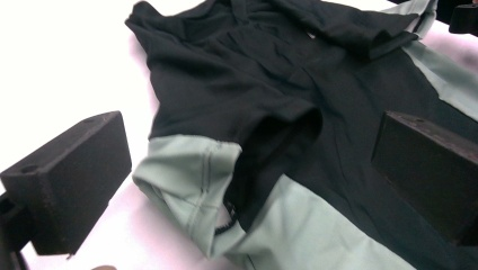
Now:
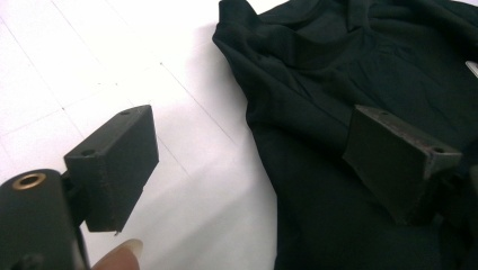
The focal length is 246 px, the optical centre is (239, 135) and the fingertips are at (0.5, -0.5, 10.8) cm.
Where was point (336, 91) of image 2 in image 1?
[211, 49]
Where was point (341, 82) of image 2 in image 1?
[214, 44]
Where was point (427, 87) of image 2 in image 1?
[276, 43]
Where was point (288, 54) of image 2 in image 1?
[180, 32]
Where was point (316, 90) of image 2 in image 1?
[199, 50]
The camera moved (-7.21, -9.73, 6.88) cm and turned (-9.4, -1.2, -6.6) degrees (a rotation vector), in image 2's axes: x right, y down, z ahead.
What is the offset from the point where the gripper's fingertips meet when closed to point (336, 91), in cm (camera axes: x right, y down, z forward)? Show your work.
Same point in image 1: (211, 49)
Lens distortion: small
With the camera's turn undone = (211, 49) rotated by (9.4, 1.2, 6.6) degrees = (228, -2)
Parallax in x = 228 - 336 = -108 px
Pixels from centre = 228 - 239 = -11 px
Depth = (focal length * move right - pixels from centre * move ahead) / parallax = (246 * (-7.21) - (-11) * 6.88) / (-108) = (-1773.66 - (-75.68)) / (-108) = -1697.98 / (-108) = 15.7 cm
Right of the camera = (x - centre x) * depth / focal length = (336 - 239) * 15.7 / 246 = 6.2 cm
Down from the camera = (y - centre y) * depth / focal length = (91 - 135) * 15.7 / 246 = -2.8 cm
From the fingertips = (right, down, depth) - fingertips = (6.2, -2.8, 15.7) - (0.5, -0.5, 10.8) = (5.7, -2.3, 4.9) cm
Between the fingers? no
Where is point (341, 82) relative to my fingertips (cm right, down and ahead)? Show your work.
Same point in image 1: (214, 44)
Lens distortion: small
With the camera's turn undone = (214, 44) rotated by (9.4, 1.2, 6.6) degrees = (231, -7)
Parallax in x = 231 - 341 = -110 px
Pixels from centre = 231 - 239 = -8 px
Depth = (focal length * move right - pixels from centre * move ahead) / parallax = (246 * (-7.21) - (-8) * 6.88) / (-110) = (-1773.66 - (-55.04)) / (-110) = -1718.62 / (-110) = 15.6 cm
Right of the camera = (x - centre x) * depth / focal length = (341 - 239) * 15.6 / 246 = 6.5 cm
Down from the camera = (y - centre y) * depth / focal length = (82 - 135) * 15.6 / 246 = -3.4 cm
From the fingertips = (right, down, depth) - fingertips = (6.5, -3.4, 15.6) - (0.5, -0.5, 10.8) = (6.0, -2.9, 4.8) cm
Between the fingers? no
